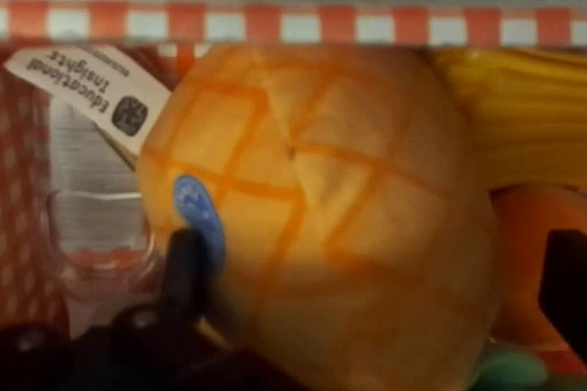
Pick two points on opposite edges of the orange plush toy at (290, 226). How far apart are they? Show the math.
Real span ≈ 8.1 cm
Edge pixels: (158, 234), (493, 214)
Apparent span = √((493 − 158)² + (234 − 214)²) = 336 px
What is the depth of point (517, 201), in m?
0.179
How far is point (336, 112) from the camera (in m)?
0.138
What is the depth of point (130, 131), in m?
0.190
